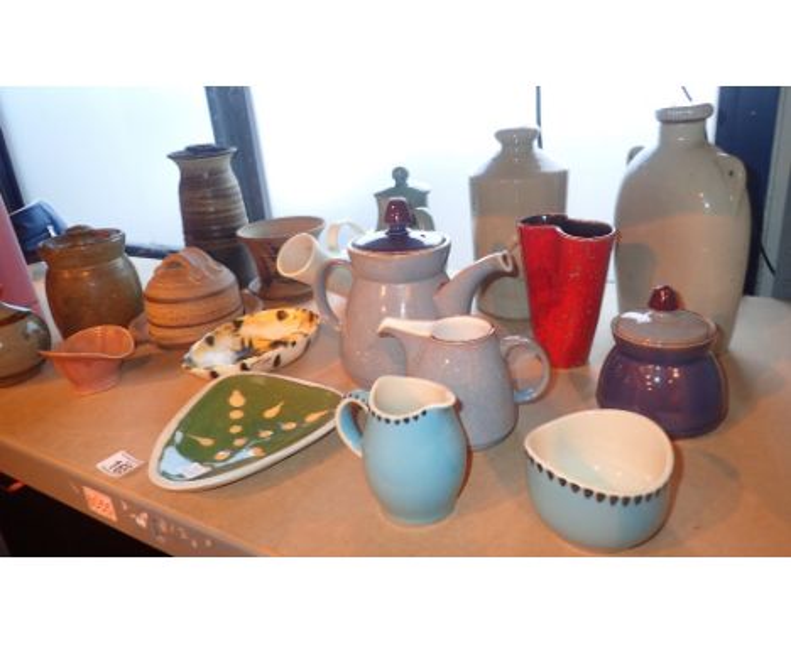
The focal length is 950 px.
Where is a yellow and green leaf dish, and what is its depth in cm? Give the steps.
Position in the image: (240, 429)
Edges: (149, 466), (338, 392)
Span in pixels = √((338 − 149)² + (466 − 392)²) = 203 px
Real span ≈ 17.6 cm
Depth = focal length × real span / span in pixels = 950 × 17.6 / 203 = 82.4 cm
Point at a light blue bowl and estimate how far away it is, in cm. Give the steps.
Position in the image: (600, 476)
Edges: (524, 444), (668, 507)
Span in pixels = √((668 − 524)² + (507 − 444)²) = 157 px
Real span ≈ 11.4 cm
Depth = focal length × real span / span in pixels = 950 × 11.4 / 157 = 69.0 cm
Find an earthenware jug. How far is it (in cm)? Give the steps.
Position in the image: (685, 222)
Edges: (676, 108), (715, 348)
Span in pixels = √((715 − 676)² + (348 − 108)²) = 243 px
Real span ≈ 21.7 cm
Depth = focal length × real span / span in pixels = 950 × 21.7 / 243 = 84.8 cm
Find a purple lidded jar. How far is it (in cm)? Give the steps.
Position in the image: (665, 368)
Edges: (634, 309), (700, 433)
Span in pixels = √((700 − 634)² + (433 − 309)²) = 140 px
Real span ≈ 11.1 cm
Depth = focal length × real span / span in pixels = 950 × 11.1 / 140 = 75.3 cm
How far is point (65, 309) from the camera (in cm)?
99.0
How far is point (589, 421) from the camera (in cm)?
71.9
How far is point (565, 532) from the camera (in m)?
0.664
